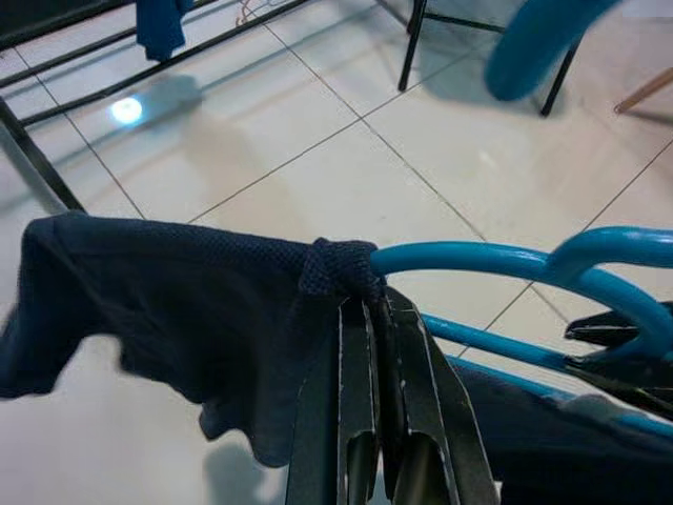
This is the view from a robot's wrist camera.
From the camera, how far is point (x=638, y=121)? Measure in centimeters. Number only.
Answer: 120.4
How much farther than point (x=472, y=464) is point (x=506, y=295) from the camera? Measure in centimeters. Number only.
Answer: 85.0
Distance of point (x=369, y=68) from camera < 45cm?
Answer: No.
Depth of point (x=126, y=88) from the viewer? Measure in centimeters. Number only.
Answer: 93.1
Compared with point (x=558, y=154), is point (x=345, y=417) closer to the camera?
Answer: Yes.
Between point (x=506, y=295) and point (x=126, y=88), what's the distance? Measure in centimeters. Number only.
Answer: 94.9
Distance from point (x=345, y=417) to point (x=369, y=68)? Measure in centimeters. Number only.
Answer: 112.4
